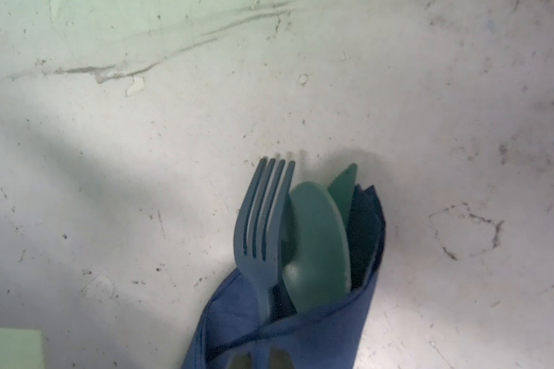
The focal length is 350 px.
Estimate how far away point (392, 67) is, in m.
0.134
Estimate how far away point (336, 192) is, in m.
0.137
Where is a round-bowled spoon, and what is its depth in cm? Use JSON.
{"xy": [317, 247], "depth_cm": 13.2}
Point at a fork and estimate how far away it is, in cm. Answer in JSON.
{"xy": [263, 215], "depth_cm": 13.3}
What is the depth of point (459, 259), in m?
0.133
